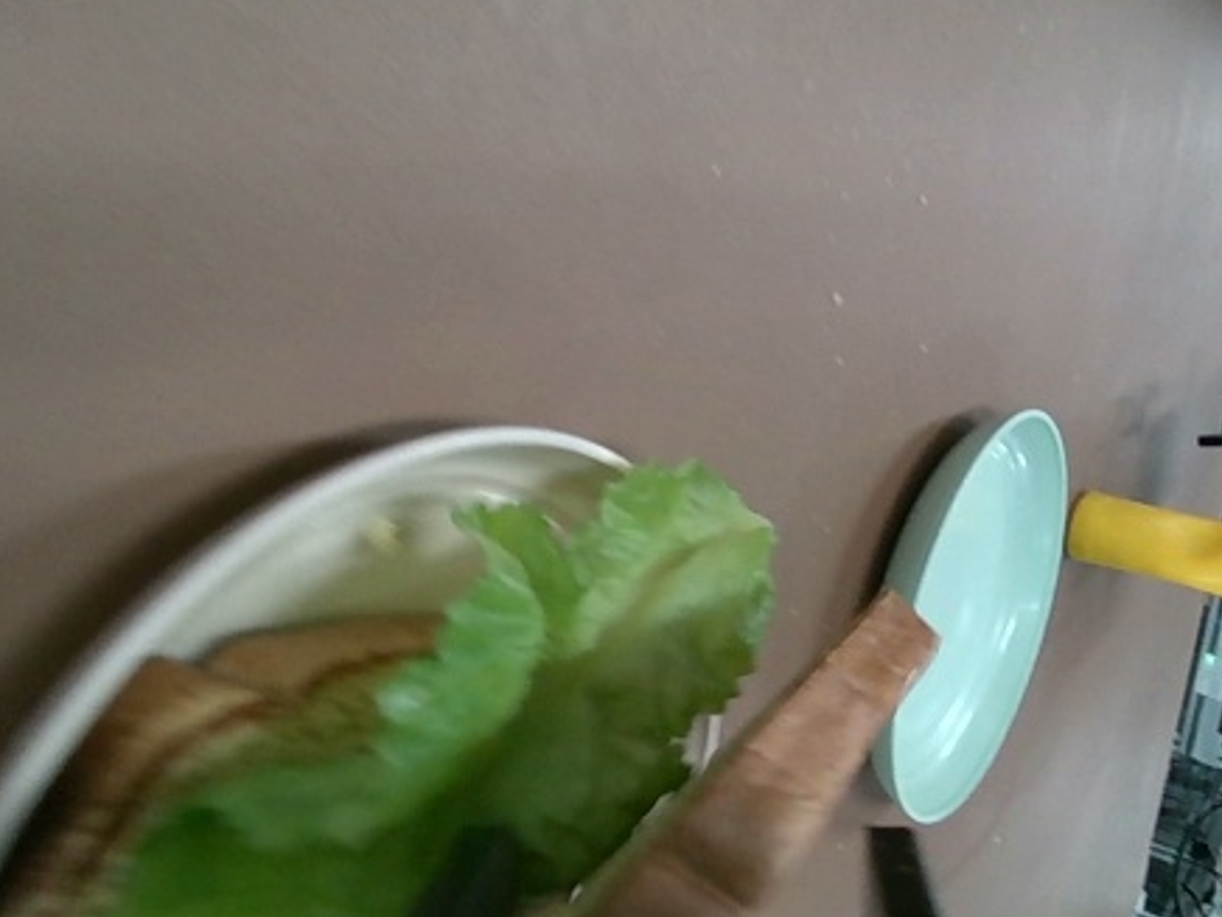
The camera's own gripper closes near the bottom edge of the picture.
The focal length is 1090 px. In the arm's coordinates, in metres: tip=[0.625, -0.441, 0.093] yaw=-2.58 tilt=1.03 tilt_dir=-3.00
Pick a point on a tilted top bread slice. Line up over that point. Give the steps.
Tilted top bread slice: pixel (777, 797)
Spot straight below the gripper: (587, 828)
Gap right in the picture ~ 0.002 m
Gap up in the picture ~ 0.021 m
Picture right, in the arm's axes = (cos(yaw), sin(yaw)) = (cos(-2.58), sin(-2.58)) = (-0.846, -0.533)
Picture up, in the arm's axes = (-sin(yaw), cos(yaw)) = (0.533, -0.846)
Move = gap right * picture right + gap up * picture up = 0.002 * (-0.846, -0.533) + 0.021 * (0.533, -0.846) = (0.010, -0.019) m
New position = tip + move = (0.625, -0.441) + (0.010, -0.019) = (0.635, -0.460) m
Distance to move = sqrt(0.010**2 + (-0.019)**2) = 0.021 m
Lined up already (within 0.02 m)? 0.021 >= 0.02, so no
